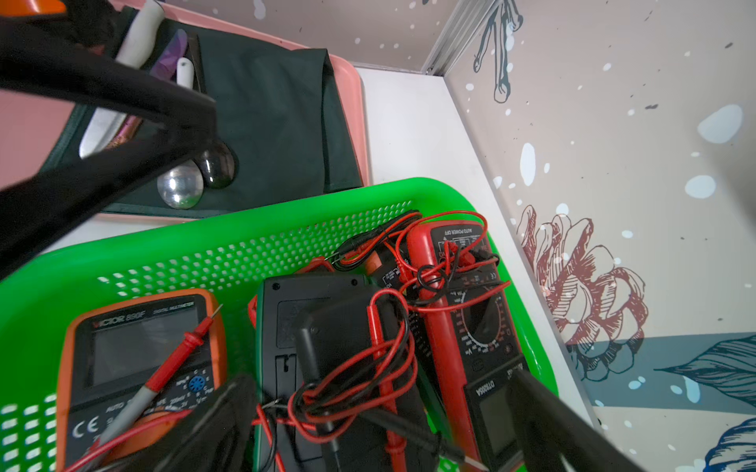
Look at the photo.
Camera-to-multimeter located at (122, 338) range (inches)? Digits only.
6.6
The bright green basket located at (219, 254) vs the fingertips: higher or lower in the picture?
higher
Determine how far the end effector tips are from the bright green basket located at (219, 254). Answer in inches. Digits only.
6.2
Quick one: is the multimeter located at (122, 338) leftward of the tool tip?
yes
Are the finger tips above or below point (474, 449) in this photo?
above
